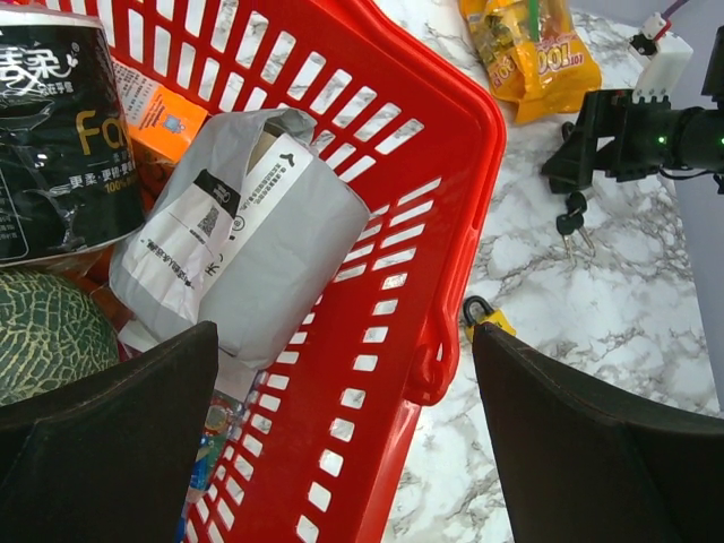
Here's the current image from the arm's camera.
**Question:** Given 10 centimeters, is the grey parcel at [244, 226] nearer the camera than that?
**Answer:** No

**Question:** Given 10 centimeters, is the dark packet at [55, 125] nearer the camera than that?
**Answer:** No

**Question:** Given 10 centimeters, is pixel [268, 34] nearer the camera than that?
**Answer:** No

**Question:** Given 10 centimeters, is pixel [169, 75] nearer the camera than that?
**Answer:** No

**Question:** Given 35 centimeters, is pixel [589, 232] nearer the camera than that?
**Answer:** No

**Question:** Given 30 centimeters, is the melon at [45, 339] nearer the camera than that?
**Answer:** Yes

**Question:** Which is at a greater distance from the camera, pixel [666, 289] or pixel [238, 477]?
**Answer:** pixel [666, 289]

